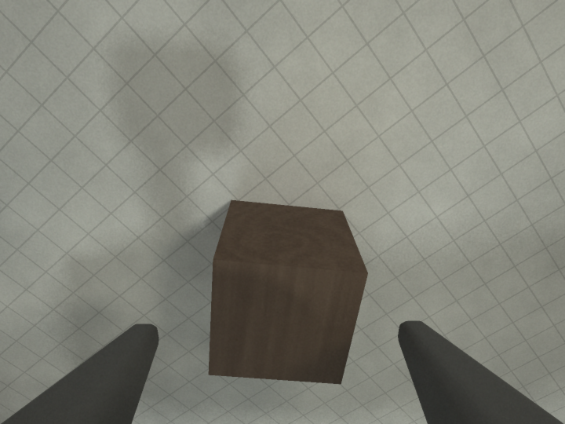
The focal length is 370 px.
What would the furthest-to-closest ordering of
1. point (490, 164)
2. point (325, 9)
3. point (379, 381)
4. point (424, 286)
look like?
point (379, 381) > point (424, 286) > point (490, 164) > point (325, 9)

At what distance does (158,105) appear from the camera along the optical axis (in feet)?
0.406

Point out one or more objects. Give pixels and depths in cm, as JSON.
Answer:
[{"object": "block", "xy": [284, 294], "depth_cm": 10.4}]

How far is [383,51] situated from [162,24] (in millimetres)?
70

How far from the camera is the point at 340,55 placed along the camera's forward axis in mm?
118

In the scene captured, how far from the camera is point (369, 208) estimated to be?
0.140 m

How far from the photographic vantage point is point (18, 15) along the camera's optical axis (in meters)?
0.112

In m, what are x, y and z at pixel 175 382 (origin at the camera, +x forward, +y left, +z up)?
(0.177, 0.052, -0.082)

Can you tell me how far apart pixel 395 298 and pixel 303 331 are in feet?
0.211

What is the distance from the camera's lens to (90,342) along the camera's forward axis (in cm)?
16.6

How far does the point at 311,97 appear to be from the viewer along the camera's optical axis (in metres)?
0.123

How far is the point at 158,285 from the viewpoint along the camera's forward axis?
0.154 meters

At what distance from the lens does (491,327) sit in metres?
0.165

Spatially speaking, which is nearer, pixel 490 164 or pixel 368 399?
pixel 490 164

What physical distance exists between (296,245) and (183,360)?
98 millimetres

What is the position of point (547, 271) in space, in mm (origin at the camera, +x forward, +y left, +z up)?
(153, -111, -25)

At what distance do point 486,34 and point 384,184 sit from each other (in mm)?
57

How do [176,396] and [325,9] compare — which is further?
[176,396]
